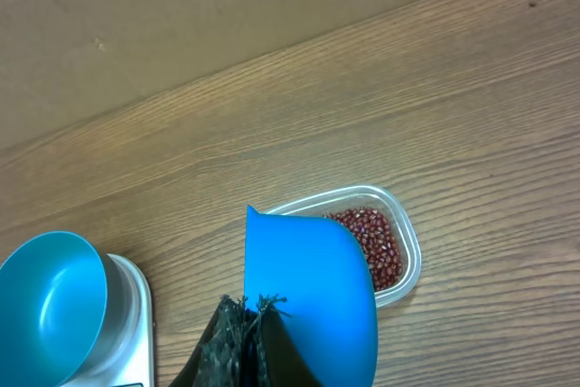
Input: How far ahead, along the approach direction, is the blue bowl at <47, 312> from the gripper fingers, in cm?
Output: 25.8 cm
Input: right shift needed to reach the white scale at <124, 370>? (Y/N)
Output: N
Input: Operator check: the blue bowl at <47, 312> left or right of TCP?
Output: left
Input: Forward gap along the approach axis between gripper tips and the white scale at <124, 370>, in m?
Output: 0.204 m
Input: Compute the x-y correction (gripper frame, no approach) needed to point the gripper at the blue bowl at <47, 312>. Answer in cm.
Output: 26.3 cm left, 24.7 cm down
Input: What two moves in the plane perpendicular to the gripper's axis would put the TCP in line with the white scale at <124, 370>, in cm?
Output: 15.3 cm left, 28.1 cm down
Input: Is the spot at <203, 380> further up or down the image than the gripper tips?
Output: down
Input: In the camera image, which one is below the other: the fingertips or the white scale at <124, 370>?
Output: the white scale at <124, 370>
